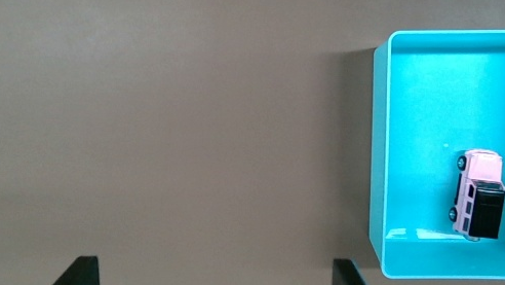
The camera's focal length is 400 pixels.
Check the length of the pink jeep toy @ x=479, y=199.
Approx. 13.2 centimetres.
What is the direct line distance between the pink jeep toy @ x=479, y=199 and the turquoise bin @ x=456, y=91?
Approx. 16.1 centimetres.
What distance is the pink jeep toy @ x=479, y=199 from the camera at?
Approx. 56.5 centimetres.
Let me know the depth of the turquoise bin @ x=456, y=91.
Approx. 59.5 centimetres.
